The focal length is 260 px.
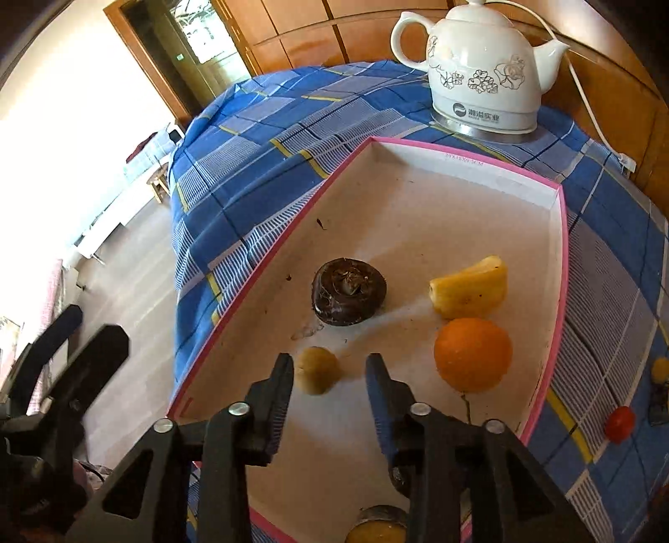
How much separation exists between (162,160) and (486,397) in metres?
2.16

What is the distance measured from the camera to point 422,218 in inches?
7.23

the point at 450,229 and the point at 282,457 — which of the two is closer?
the point at 282,457

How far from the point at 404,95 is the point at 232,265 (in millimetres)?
351

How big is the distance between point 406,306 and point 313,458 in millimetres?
109

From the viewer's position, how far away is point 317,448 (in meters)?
0.13

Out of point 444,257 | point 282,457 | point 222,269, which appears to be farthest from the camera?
point 222,269

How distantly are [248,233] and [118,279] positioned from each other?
1.77 metres

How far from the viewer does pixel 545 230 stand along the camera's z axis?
14.4 centimetres

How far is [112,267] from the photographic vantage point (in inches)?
57.77

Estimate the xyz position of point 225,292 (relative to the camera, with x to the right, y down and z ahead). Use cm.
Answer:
(-8.3, 0.1, 19.2)

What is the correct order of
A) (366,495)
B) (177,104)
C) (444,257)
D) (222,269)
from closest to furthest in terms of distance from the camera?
(366,495)
(444,257)
(222,269)
(177,104)

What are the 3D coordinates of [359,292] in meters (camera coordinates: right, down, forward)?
(0.017, 0.000, 0.144)

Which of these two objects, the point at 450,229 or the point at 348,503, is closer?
the point at 348,503

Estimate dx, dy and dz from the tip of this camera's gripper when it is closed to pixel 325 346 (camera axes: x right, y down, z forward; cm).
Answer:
(-0.4, -0.2, 2.9)

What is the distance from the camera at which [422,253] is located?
0.554ft

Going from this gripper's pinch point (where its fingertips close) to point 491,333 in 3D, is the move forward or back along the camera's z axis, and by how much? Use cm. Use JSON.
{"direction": "back", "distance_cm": 3.2}

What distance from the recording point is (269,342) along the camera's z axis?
17.1cm

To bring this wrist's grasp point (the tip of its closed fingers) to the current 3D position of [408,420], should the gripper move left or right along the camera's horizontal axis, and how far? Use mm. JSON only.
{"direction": "right", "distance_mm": 24}

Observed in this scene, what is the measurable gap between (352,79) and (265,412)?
613 millimetres

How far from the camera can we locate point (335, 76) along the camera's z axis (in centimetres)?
45.7

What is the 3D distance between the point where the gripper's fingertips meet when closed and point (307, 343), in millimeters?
37

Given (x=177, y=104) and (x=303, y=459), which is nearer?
(x=303, y=459)

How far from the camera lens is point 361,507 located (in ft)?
0.34

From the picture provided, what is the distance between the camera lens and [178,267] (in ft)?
0.85

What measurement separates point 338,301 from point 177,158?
1.986 ft

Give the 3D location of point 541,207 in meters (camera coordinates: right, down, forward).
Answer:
(0.175, -0.069, 0.149)
